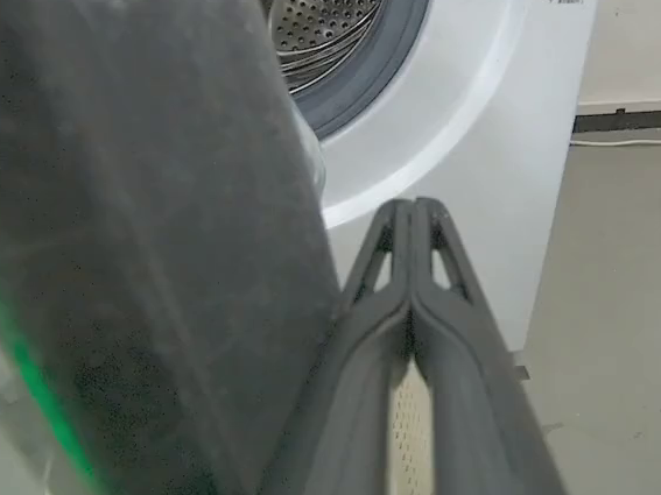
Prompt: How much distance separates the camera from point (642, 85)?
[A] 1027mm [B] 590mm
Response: [A] 1027mm

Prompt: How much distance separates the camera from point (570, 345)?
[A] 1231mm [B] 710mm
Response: [B] 710mm

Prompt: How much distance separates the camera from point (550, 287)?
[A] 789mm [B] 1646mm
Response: [A] 789mm

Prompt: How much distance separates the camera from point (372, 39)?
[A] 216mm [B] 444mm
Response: [B] 444mm

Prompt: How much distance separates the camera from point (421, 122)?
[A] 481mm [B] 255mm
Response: [A] 481mm

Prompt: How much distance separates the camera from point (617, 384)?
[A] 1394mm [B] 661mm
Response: [B] 661mm

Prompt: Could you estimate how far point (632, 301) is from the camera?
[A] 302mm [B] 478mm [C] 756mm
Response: [C] 756mm

